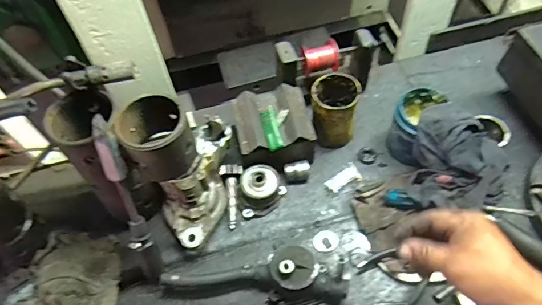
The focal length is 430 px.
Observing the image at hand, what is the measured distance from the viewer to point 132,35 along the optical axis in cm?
79.6

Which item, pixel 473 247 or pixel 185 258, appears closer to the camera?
pixel 473 247

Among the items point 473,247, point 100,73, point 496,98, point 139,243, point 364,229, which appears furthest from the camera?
point 496,98

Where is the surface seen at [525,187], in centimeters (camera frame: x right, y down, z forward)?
(40.4, 5.5, 67.9)

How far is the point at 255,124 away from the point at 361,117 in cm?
21.7

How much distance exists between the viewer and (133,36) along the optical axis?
0.800 meters

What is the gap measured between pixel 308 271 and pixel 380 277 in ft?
0.405

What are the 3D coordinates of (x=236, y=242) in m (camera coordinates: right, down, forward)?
(-0.055, 0.143, 0.679)

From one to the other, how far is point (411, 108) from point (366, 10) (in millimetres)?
630

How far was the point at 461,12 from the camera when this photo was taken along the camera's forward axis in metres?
1.935

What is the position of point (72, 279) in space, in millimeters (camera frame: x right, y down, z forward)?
(-298, 191, 637)

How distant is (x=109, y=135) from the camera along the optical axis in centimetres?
50.6

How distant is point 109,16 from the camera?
752 millimetres

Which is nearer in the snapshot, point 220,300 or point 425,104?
point 220,300

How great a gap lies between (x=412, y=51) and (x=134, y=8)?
62.6 centimetres

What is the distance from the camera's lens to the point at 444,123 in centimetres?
62.7

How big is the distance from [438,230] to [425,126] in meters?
0.236

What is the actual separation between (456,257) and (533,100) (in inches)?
16.63

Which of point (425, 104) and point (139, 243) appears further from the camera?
point (425, 104)

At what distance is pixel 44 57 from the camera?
1.964 m

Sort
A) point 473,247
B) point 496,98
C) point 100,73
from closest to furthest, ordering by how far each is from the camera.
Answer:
1. point 473,247
2. point 100,73
3. point 496,98

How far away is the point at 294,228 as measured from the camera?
0.683 meters

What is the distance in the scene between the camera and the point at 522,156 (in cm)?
70.7
